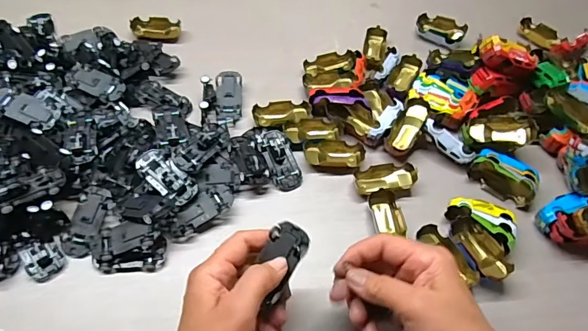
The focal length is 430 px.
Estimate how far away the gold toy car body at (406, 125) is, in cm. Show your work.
Endpoints: (426, 102), (393, 157)
Real size ≈ 7.1 cm
Apparent size = √((426 − 393)² + (157 − 102)²) = 64 px
Depth = focal length × real size ÷ apparent size = 430 × 7.1 ÷ 64 = 47.7 cm
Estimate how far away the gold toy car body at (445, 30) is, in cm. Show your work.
Endpoints: (415, 22), (465, 35)
Real size ≈ 6.9 cm
Apparent size = √((465 − 415)² + (35 − 22)²) = 52 px
Depth = focal length × real size ÷ apparent size = 430 × 6.9 ÷ 52 = 57.1 cm
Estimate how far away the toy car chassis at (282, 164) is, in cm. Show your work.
Endpoints: (267, 130), (291, 190)
Real size ≈ 6.8 cm
Apparent size = √((291 − 267)² + (190 − 130)²) = 65 px
Depth = focal length × real size ÷ apparent size = 430 × 6.8 ÷ 65 = 45.0 cm
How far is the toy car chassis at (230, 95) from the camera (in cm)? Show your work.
Endpoints: (228, 70), (228, 126)
Real size ≈ 6.4 cm
Apparent size = 126 − 70 = 56 px
Depth = focal length × real size ÷ apparent size = 430 × 6.4 ÷ 56 = 49.1 cm
